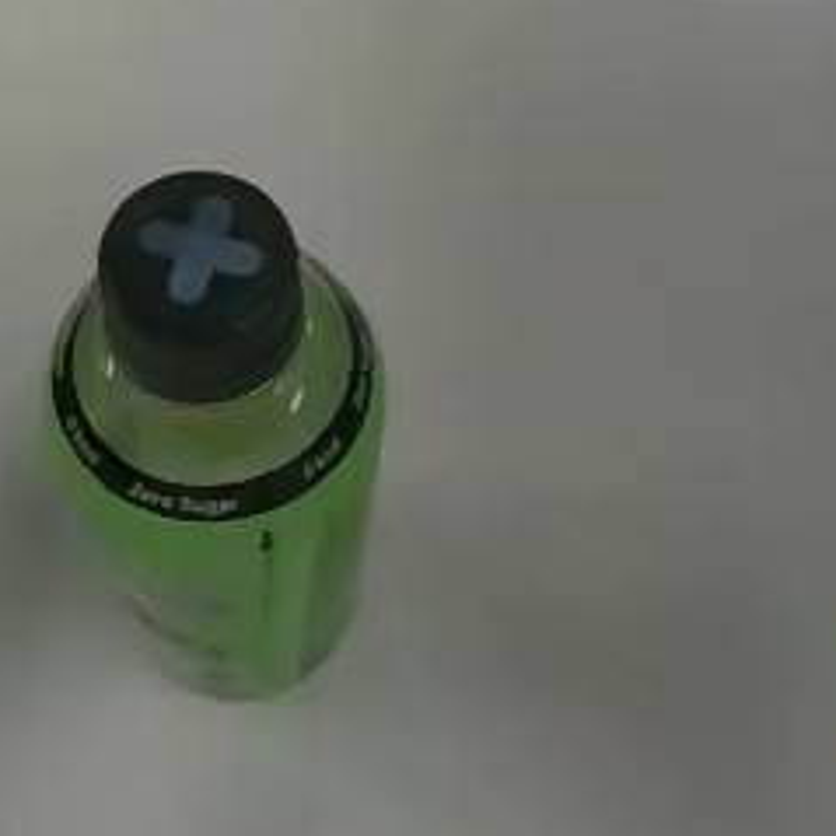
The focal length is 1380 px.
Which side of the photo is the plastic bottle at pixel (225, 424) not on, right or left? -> right
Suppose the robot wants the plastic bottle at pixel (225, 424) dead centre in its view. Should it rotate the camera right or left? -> left
